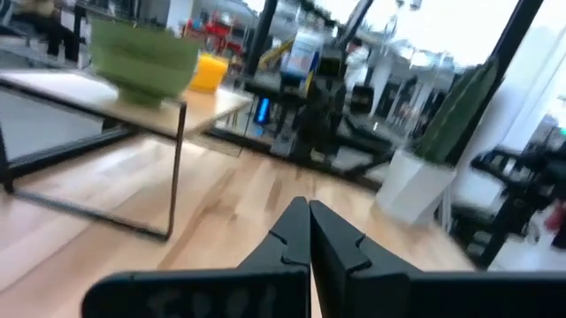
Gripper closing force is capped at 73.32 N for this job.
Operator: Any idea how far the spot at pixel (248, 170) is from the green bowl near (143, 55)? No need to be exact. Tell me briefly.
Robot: I get 41 cm.
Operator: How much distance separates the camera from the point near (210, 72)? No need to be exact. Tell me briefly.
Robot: Approximately 61 cm.
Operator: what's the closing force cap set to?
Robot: The closing force is capped at 73.32 N.
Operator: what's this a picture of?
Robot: A blurry gripper-camera view across a wooden table with a green bowl on a rack and a potted cactus-like plant.
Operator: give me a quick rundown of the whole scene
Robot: A black gripper points out over a light wood tabletop, with a thin dark-framed rack on the left that has a green bowl on it and something yellow close by. A cactus-like plant in a white pot is on the right. The background is a blurry, cluttered room with dark equipment and bright light on the right.
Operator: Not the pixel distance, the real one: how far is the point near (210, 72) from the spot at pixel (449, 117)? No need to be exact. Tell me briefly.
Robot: About 55 cm apart.
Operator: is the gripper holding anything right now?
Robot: No, there's nothing between the fingers.
